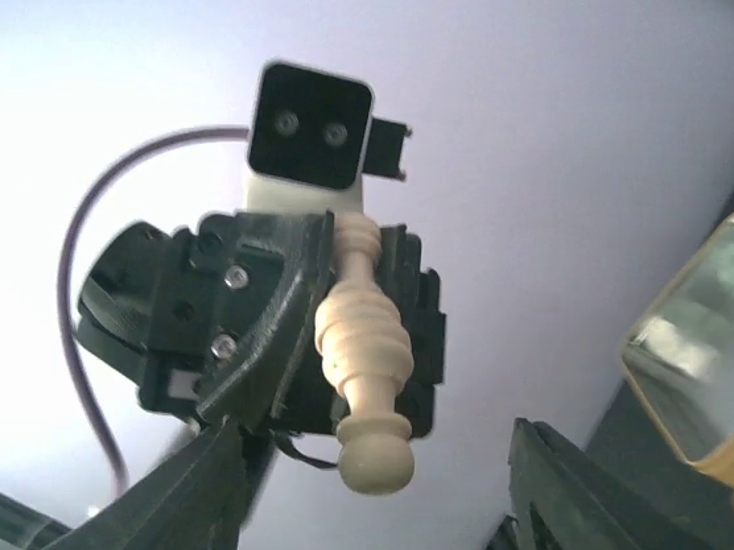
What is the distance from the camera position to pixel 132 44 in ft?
2.018

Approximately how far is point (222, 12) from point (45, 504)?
25.66 inches

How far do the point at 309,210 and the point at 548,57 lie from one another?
0.572 meters

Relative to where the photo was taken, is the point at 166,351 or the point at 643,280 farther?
the point at 643,280

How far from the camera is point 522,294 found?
0.660 m

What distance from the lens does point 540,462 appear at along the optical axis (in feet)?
0.262

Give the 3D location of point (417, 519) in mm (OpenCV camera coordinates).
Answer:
(66, 319, 673)

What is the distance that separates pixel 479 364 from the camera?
0.664 m

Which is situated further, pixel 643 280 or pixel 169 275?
pixel 643 280

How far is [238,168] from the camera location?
0.619 meters

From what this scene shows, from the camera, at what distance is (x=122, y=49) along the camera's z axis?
24.18 inches

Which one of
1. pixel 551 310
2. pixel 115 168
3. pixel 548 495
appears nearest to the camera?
pixel 548 495

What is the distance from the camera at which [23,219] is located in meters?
0.618

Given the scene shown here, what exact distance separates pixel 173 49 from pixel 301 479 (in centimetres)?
55.9

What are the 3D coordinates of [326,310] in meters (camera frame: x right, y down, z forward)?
(-0.007, 0.006, 0.090)

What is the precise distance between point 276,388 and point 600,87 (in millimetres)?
661

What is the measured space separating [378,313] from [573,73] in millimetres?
669

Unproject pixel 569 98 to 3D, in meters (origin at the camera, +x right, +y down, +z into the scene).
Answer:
(0.255, -0.223, 0.648)

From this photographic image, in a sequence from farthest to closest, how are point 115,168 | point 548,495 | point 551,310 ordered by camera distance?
1. point 551,310
2. point 115,168
3. point 548,495

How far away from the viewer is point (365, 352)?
0.268ft

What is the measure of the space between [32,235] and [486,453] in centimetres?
63.0

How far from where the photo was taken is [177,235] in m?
0.175

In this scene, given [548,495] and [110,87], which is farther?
[110,87]
